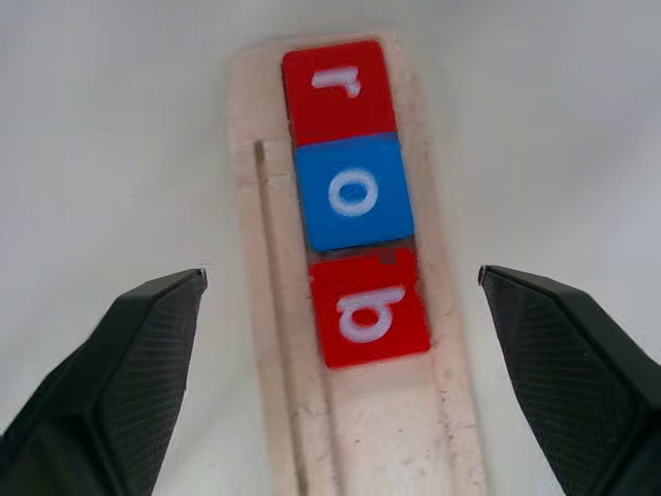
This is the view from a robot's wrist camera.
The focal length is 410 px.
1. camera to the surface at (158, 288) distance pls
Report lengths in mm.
81mm
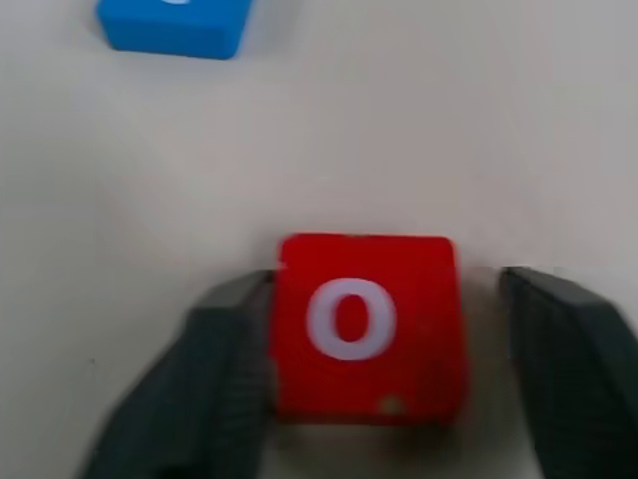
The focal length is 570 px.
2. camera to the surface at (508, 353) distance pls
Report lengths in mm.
102mm
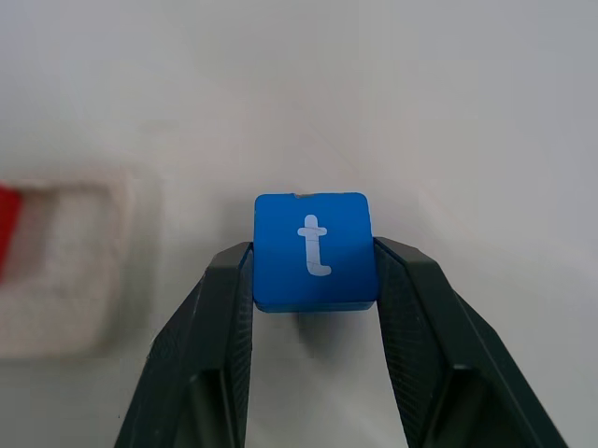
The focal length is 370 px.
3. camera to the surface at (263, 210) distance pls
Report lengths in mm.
103mm
